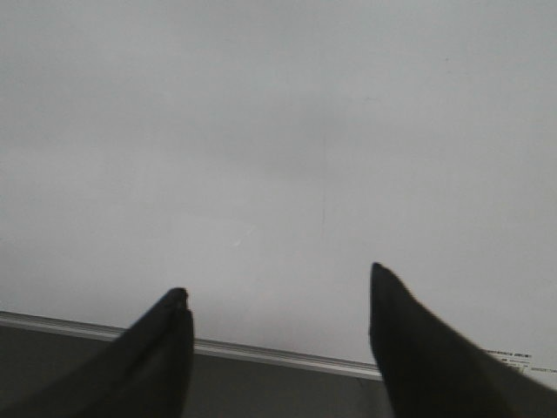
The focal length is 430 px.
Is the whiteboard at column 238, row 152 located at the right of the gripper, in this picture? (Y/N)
N

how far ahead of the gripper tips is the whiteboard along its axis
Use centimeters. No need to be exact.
22 centimetres

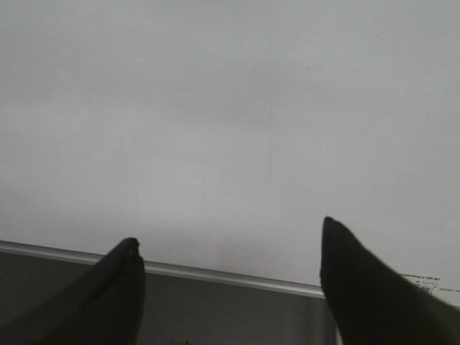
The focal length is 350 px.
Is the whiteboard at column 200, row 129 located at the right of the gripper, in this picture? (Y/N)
N

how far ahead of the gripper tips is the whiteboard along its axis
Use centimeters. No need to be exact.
22 centimetres

